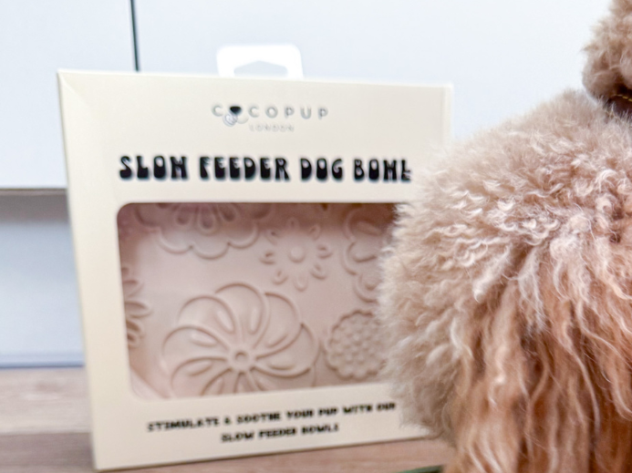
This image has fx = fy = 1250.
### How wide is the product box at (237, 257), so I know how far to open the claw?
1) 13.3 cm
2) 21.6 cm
2

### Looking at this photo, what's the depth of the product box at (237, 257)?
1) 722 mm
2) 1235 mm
1

